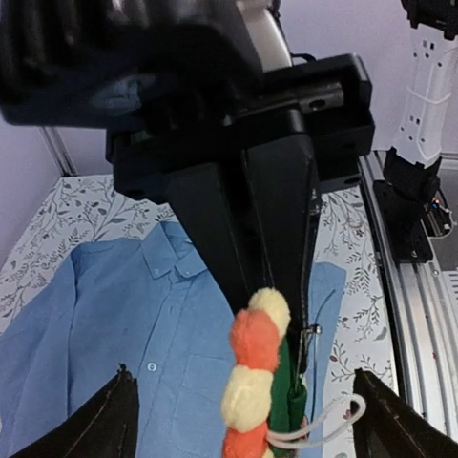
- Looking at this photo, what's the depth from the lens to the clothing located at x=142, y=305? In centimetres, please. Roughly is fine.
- 45 cm
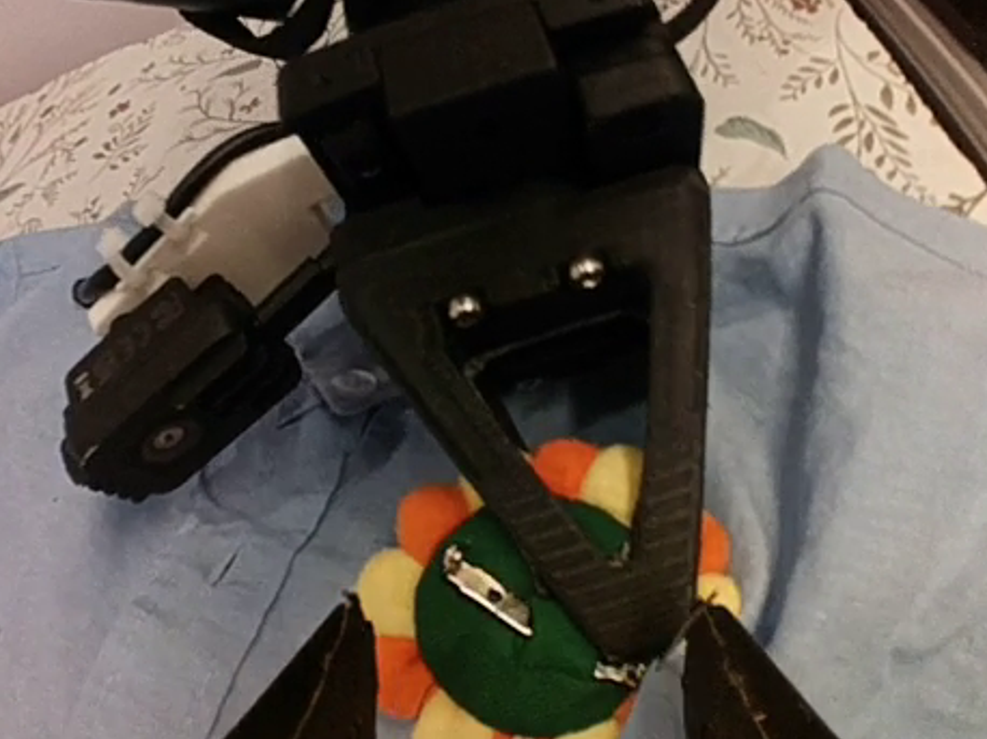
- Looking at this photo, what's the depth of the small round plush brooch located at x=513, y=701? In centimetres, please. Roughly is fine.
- 10 cm
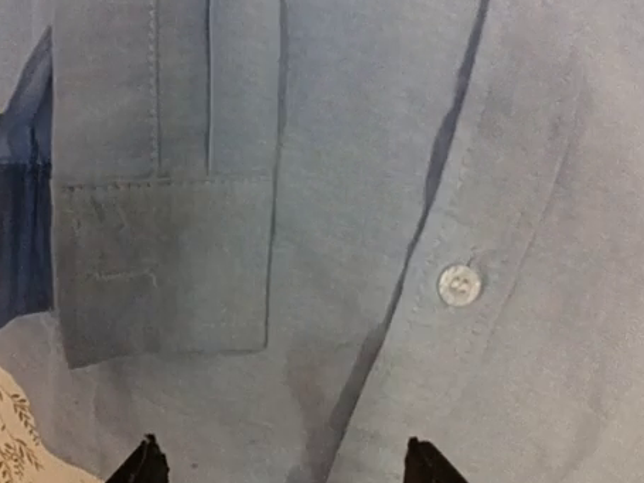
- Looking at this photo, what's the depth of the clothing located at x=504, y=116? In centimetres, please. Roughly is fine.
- 11 cm
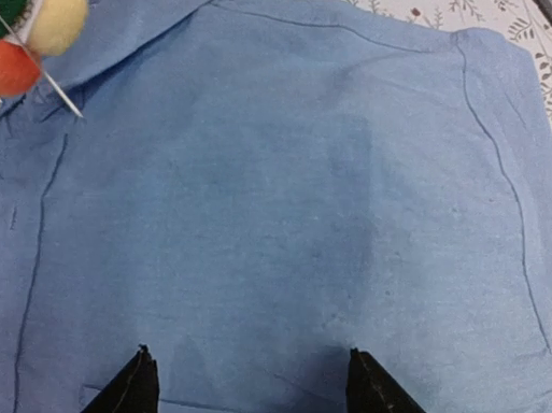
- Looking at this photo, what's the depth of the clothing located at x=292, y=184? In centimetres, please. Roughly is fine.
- 13 cm
